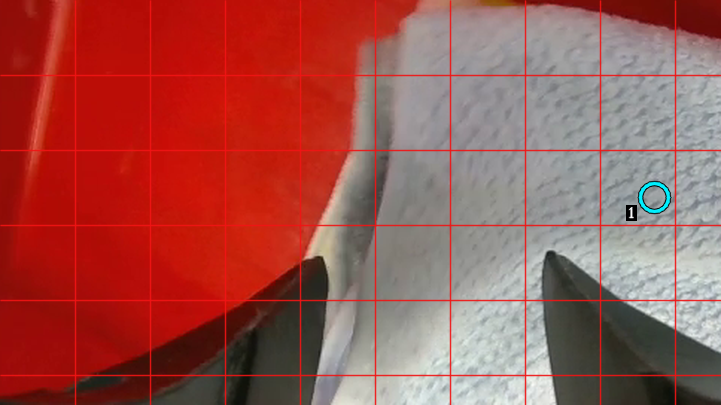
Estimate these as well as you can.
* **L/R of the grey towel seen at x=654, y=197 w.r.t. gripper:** Right.
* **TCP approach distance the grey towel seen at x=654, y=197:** 0.5 in.
